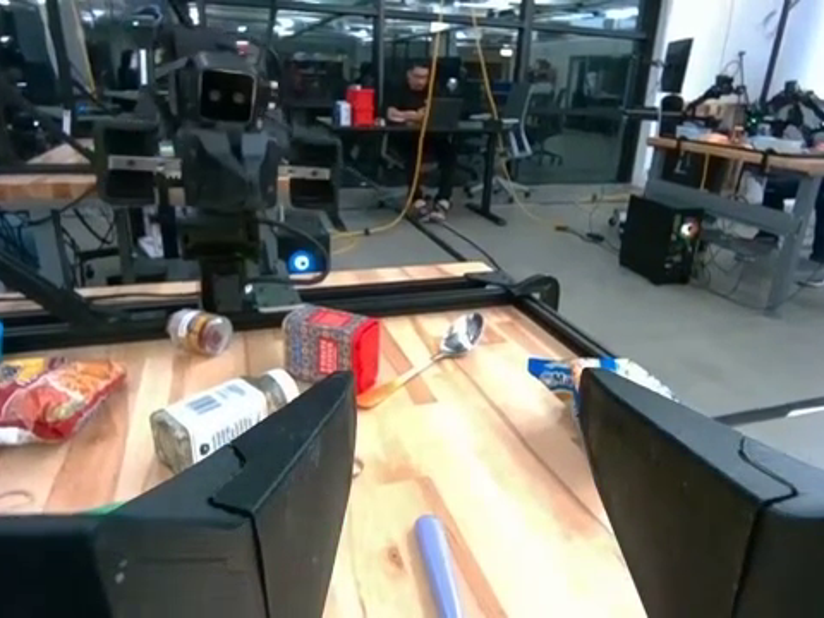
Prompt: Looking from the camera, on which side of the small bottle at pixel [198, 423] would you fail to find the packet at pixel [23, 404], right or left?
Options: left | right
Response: right

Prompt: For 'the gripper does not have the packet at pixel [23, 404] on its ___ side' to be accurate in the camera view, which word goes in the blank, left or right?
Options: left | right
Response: right

